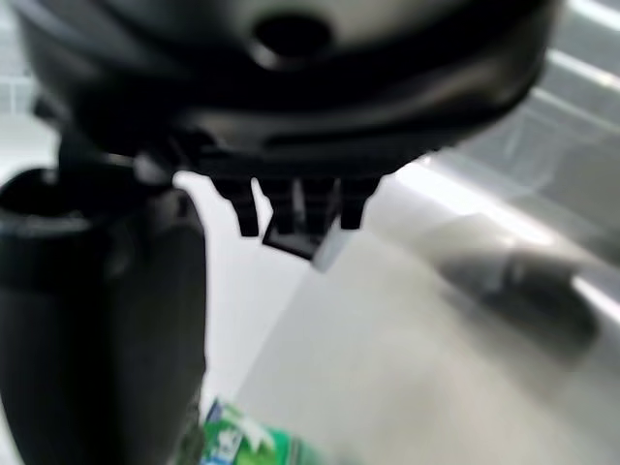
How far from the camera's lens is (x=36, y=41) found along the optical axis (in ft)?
0.14

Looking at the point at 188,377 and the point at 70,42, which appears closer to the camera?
the point at 70,42

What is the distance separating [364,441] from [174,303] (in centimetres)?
23.2

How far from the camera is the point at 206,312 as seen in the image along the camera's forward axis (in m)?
0.09

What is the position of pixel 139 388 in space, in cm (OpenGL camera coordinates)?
(-3.6, -3.1, -6.2)

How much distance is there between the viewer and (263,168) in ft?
0.22

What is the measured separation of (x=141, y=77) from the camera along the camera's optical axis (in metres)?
0.04

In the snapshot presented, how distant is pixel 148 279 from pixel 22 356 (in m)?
0.02

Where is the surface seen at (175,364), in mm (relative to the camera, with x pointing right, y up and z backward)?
(-32, -30, -71)

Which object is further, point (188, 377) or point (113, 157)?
point (188, 377)

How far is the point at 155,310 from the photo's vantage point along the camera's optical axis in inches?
2.48

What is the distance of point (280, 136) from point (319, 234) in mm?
68

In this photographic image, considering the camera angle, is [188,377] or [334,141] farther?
[188,377]

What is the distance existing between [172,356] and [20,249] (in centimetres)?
3.7

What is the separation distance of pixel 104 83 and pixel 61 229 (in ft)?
0.08

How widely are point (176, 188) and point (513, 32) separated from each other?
0.227 feet

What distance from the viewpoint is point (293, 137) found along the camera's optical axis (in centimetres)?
5.4

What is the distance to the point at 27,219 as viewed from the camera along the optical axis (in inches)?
2.15

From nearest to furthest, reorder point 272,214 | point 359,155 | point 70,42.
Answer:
point 70,42, point 359,155, point 272,214

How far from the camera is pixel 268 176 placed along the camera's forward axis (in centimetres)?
7.1

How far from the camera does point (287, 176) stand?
7.1cm

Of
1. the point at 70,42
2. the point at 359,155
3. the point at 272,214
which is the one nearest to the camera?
the point at 70,42

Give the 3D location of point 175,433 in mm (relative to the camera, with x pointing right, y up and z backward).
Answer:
(-35, -50, -77)
